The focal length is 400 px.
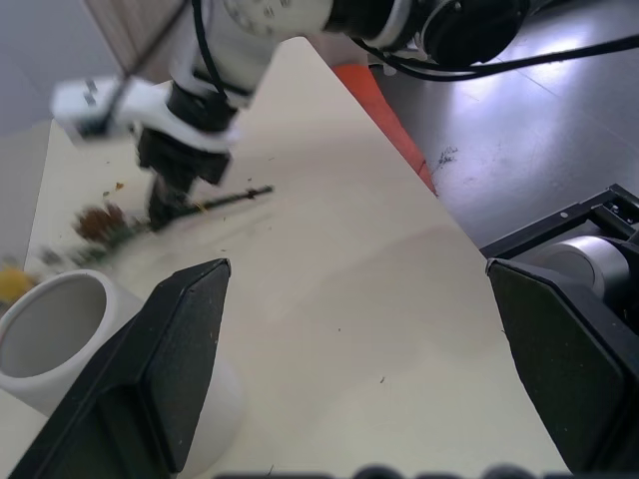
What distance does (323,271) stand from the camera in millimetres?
322

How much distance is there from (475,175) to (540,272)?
1.462 meters

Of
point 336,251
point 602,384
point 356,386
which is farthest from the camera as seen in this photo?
point 336,251

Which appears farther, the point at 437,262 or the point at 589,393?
the point at 437,262

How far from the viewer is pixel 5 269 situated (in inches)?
14.58

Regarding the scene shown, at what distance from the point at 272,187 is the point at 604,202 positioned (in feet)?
1.838

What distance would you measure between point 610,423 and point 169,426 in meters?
0.072

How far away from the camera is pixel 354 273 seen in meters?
0.315

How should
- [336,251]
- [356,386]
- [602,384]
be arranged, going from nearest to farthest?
[602,384] → [356,386] → [336,251]

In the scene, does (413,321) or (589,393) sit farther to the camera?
(413,321)

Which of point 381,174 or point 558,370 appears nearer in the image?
point 558,370

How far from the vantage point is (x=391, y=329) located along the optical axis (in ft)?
0.924

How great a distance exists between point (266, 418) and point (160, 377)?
219 millimetres

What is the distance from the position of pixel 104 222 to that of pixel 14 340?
0.796 feet

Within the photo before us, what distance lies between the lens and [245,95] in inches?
11.42

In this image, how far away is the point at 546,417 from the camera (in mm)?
78

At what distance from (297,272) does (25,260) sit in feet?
0.916

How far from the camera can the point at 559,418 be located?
74mm

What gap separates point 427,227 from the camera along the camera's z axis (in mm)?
331

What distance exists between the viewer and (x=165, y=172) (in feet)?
1.044

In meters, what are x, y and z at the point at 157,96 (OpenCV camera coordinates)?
(-0.119, -0.106, 0.286)

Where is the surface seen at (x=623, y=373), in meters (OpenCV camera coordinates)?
(0.047, 0.021, 0.060)

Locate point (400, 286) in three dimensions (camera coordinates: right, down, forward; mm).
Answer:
(62, 35, 301)
